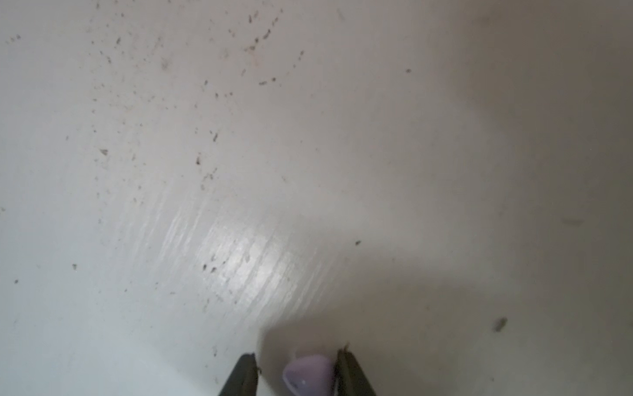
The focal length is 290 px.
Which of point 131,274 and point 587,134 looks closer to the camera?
point 587,134

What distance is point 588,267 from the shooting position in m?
0.09

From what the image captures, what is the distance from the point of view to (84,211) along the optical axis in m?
0.10

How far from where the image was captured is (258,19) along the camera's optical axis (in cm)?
9.1

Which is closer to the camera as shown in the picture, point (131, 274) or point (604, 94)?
point (604, 94)

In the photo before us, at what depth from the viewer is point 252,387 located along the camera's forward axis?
8.3 cm

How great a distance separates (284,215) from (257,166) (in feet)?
0.06

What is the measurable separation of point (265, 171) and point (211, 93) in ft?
0.10

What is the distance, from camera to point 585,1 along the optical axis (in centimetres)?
8.1

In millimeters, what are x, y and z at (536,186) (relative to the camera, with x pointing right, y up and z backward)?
(60, 3, -85)

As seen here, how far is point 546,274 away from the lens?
0.09m

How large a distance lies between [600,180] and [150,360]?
152 mm

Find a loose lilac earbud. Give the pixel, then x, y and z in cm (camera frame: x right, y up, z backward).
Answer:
(309,388), at (-0.2, -5.5, -8.9)

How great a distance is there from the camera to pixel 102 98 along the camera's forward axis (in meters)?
0.10

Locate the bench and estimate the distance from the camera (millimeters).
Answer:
[139,131], 98 millimeters

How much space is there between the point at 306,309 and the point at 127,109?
0.294 ft

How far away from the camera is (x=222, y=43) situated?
0.304 ft

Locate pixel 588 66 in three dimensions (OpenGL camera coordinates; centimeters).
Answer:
(7.0, 3.2, -8.2)
